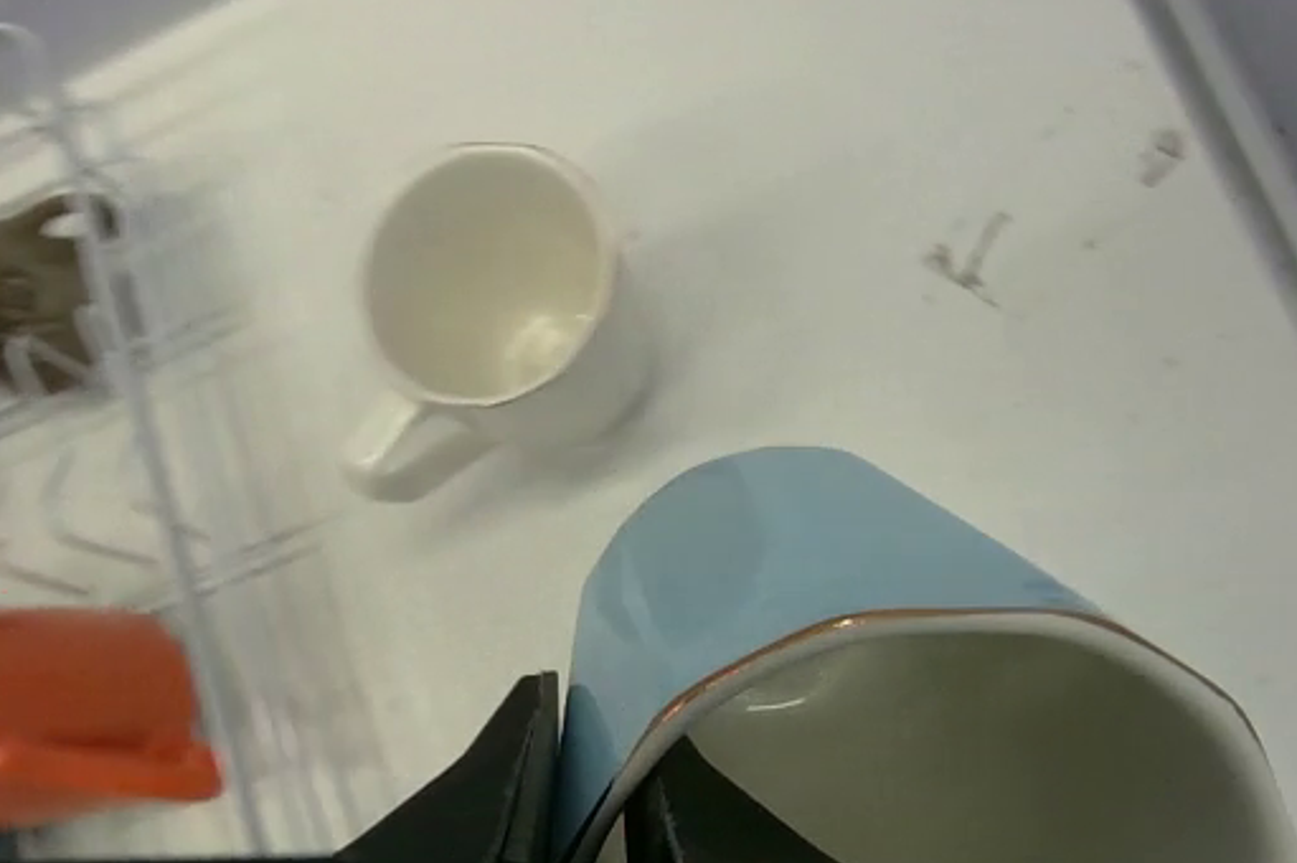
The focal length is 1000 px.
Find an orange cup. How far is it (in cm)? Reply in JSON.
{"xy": [3, 717], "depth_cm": 31.1}
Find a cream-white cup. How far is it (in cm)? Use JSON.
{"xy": [493, 260], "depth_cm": 33.6}
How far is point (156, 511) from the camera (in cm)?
44.0
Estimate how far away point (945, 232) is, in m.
0.382
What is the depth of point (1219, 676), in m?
0.345
